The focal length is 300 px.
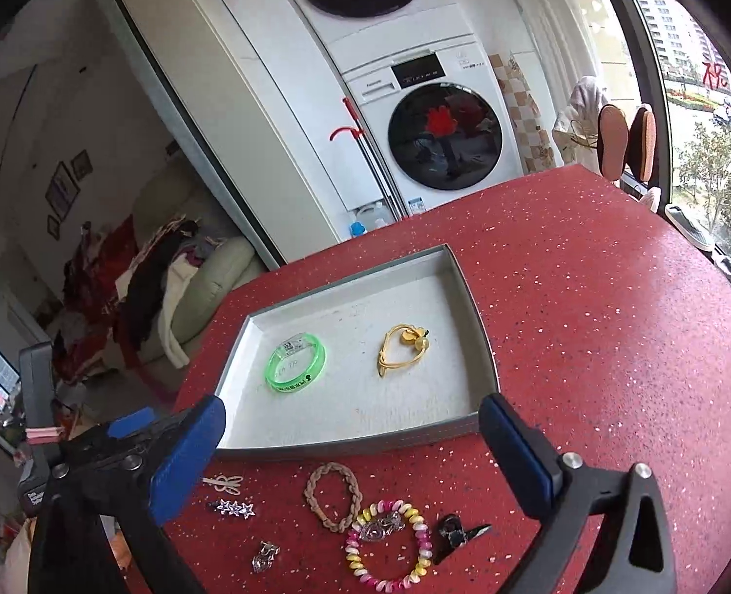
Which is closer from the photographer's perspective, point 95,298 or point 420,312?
point 420,312

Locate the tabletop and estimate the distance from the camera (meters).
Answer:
(603, 320), 0.207 meters

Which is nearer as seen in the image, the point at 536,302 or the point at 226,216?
the point at 536,302

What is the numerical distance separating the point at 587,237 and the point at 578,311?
0.406 ft

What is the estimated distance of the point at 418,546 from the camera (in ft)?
0.482

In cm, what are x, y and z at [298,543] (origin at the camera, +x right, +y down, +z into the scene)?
(-5.1, 19.4, 17.4)

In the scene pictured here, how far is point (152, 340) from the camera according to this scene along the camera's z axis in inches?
39.67

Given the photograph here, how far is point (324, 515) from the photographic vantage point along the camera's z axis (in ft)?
0.608

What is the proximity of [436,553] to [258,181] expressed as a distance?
45.20 inches

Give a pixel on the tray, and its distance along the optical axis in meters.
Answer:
(475, 320), 0.243 meters

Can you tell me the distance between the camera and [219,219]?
51.80 inches

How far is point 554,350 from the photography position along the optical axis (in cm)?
21.4

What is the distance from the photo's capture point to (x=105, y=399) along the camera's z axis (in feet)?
5.469

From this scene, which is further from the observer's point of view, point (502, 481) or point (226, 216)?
point (226, 216)

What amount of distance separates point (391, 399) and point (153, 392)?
4.588 feet

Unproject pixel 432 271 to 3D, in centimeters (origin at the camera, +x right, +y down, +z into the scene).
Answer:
(8.0, -3.0, 35.1)

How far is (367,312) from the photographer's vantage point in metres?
0.350

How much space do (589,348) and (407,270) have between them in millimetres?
221

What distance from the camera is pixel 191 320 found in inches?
38.29
